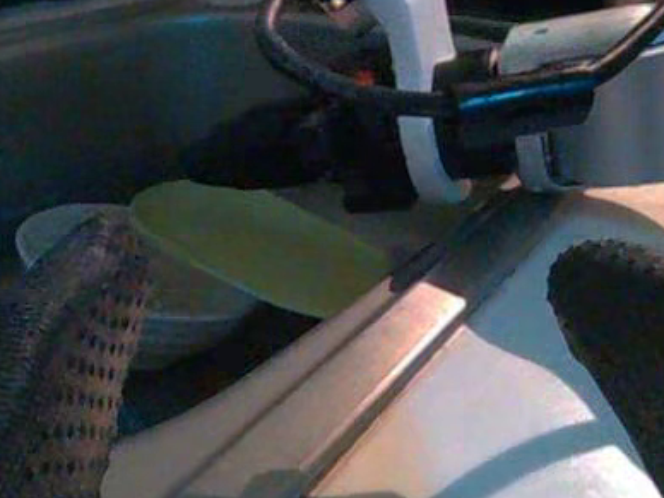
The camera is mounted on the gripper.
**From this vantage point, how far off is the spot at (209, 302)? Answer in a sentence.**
That's 15.4in.

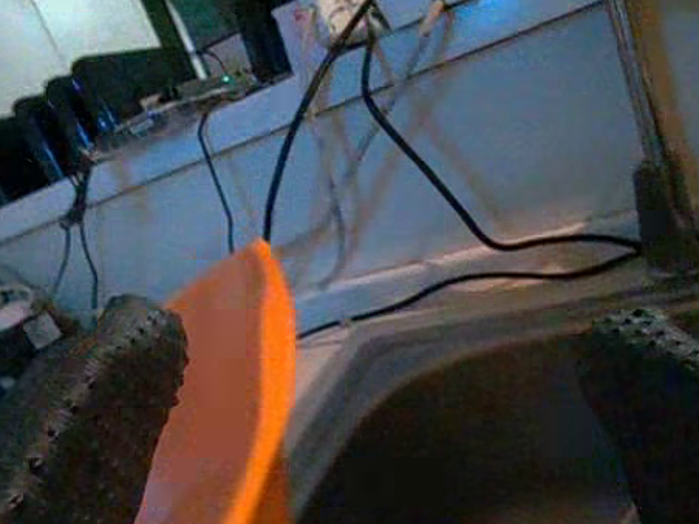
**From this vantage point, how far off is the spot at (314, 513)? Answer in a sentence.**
That's 15.2in.

